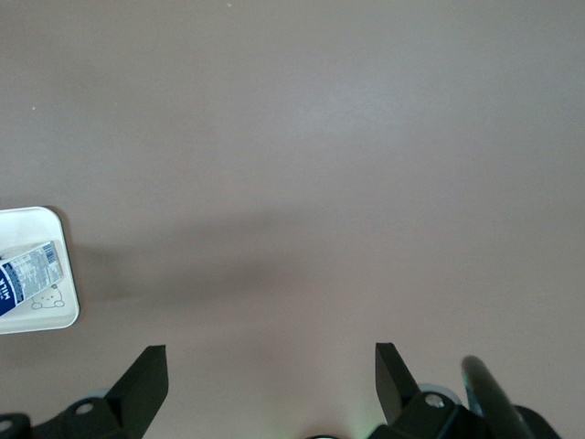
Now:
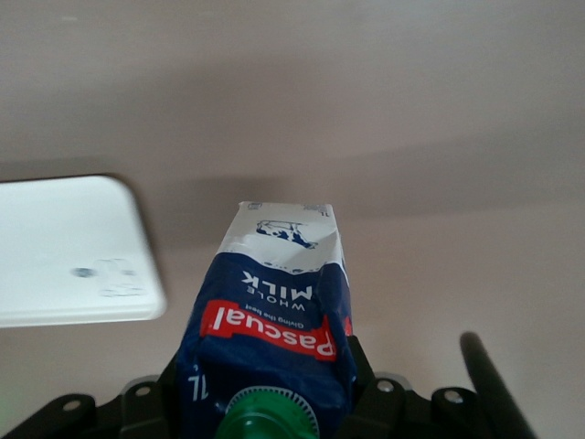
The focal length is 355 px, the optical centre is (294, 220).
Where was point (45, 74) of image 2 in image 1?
[14, 141]
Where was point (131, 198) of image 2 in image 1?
[62, 224]
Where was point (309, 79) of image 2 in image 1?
[181, 140]
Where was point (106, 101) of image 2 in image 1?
[51, 156]
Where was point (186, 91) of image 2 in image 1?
[103, 149]
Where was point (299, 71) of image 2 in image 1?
[174, 136]
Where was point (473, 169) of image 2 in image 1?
[297, 196]
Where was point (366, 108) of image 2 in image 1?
[218, 157]
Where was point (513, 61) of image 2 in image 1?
[305, 126]
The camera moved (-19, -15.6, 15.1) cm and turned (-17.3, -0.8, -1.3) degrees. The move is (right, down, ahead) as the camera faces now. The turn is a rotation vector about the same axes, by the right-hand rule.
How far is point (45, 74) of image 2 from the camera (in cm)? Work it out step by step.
In image 1: (14, 141)
Lens distortion: small
With the camera's turn undone = (14, 141) rotated by (17.3, 0.8, 1.3) degrees = (-10, 11)
Shift in y = 11 − 74 = -63 px
Pixels from centre = 11 − 220 = -209 px
Depth = (focal length × move down − pixels from centre × move ahead) / shift = (355 × (-15.6) − (-209) × 15.1) / (-63) = (-5538 − (-3155.9)) / (-63) = -2382.1 / (-63) = 37.8 cm
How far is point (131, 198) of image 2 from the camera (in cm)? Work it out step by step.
In image 1: (62, 224)
Lens distortion: small
With the camera's turn undone = (62, 224) rotated by (17.3, 0.8, 1.3) degrees = (60, 109)
Shift in y = 109 − 198 = -89 px
Pixels from centre = 109 − 220 = -111 px
Depth = (focal length × move down − pixels from centre × move ahead) / shift = (355 × (-15.6) − (-111) × 15.1) / (-89) = (-5538 − (-1676.1)) / (-89) = -3861.9 / (-89) = 43.4 cm
